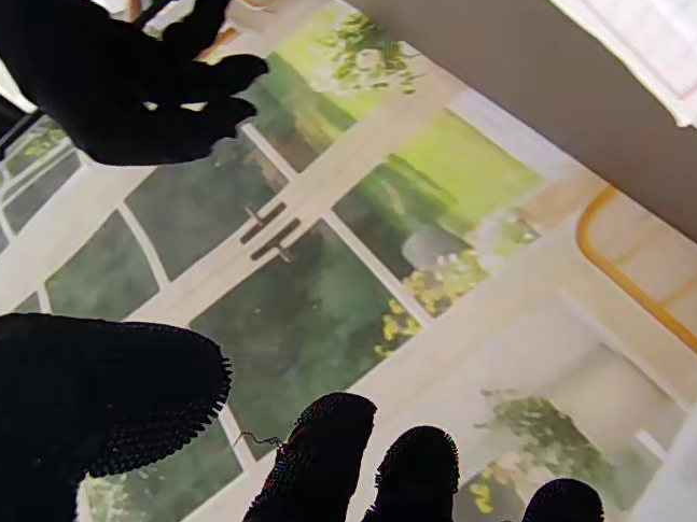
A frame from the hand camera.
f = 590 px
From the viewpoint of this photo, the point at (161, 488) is 551 millimetres away.
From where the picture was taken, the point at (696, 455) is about 416 millimetres away.
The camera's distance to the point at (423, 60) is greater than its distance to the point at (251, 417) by 200 millimetres.
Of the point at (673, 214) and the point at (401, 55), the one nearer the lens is the point at (673, 214).
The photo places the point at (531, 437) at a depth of 456 millimetres.
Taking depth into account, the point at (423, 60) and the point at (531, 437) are 493 millimetres apart.
